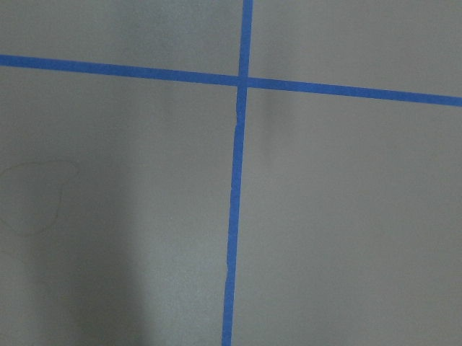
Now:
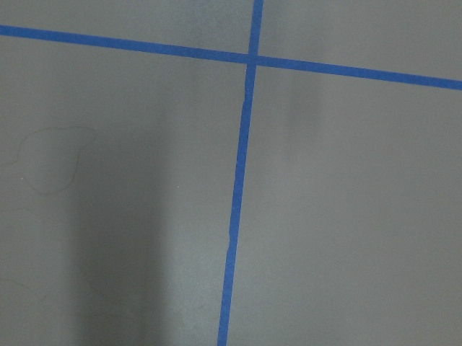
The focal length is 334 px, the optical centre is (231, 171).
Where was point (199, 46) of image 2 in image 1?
[187, 69]
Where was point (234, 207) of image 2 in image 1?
[230, 236]
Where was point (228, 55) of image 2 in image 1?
[217, 77]
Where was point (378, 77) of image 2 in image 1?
[370, 95]
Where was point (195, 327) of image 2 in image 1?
out of view
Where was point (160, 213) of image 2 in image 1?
[153, 247]
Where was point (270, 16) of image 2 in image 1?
[259, 36]
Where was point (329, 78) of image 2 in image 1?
[321, 98]
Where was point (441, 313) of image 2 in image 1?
[437, 324]
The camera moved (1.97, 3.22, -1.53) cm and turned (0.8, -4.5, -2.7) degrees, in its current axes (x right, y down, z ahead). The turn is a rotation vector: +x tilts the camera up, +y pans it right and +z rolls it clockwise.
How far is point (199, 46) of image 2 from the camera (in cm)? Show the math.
In image 1: (187, 69)
Lens distortion: small
Corrected for the turn = (187, 69) rotated by (-0.8, 4.5, 2.7) degrees = (218, 73)
Shift in y = 73 − 46 = 27 px
Pixels from centre = 73 − 171 = -98 px
Depth = (focal length × move down − pixels from centre × move ahead) ÷ shift = (334 × 3.22 − (-98) × (-1.53)) ÷ 27 = (1075.48 − 149.94) ÷ 27 = 925.54 ÷ 27 = 34.3 cm
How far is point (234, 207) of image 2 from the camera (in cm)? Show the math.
In image 1: (230, 236)
Lens distortion: small
Corrected for the turn = (230, 236) rotated by (-0.8, 4.5, 2.7) degrees = (253, 242)
Shift in y = 242 − 207 = 35 px
Pixels from centre = 242 − 171 = 71 px
Depth = (focal length × move down − pixels from centre × move ahead) ÷ shift = (334 × 3.22 − 71 × (-1.53)) ÷ 35 = (1075.48 − (-108.63)) ÷ 35 = 1184.11 ÷ 35 = 33.8 cm
